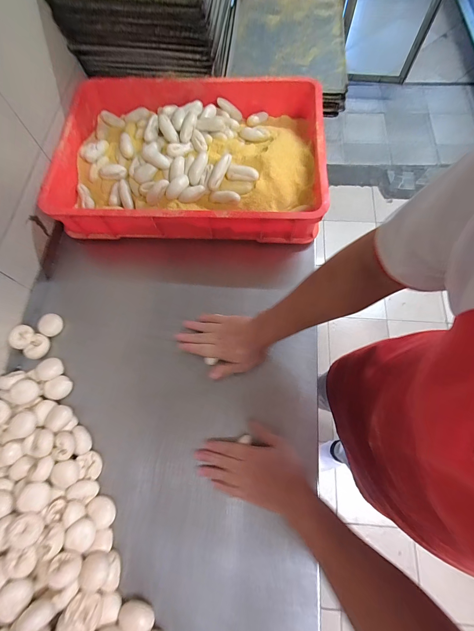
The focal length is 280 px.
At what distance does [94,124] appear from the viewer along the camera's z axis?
784mm

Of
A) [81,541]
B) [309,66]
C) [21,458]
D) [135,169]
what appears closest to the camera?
[81,541]

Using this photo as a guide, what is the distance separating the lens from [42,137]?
0.632 meters

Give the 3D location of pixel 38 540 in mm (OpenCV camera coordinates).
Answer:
(-316, 358, 453)

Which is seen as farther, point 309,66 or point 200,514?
point 309,66

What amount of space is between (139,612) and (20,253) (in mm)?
687

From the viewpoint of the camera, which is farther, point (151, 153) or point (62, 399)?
point (151, 153)

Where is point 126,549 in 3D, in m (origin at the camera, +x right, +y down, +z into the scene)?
(-0.188, 0.399, 0.484)

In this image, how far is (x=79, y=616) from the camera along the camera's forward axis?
1.374 ft

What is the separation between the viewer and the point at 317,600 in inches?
17.71

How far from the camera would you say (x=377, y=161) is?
193.4 centimetres

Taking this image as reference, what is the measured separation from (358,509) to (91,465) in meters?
1.155

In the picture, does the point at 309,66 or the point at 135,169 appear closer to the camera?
the point at 135,169

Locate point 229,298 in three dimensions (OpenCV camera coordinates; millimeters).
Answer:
(-15, -36, 607)

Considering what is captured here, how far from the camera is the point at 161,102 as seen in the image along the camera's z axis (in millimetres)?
775

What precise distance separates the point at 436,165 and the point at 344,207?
77.2 centimetres

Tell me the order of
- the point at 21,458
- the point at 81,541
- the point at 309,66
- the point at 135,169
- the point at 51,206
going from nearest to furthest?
the point at 81,541 → the point at 21,458 → the point at 51,206 → the point at 135,169 → the point at 309,66

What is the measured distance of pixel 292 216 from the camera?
1.861ft

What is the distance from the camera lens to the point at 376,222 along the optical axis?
5.660ft

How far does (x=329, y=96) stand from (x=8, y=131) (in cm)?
76.0

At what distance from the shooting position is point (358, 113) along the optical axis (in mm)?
2145

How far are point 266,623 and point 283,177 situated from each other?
2.719 feet

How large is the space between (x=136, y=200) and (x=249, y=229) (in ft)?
0.930
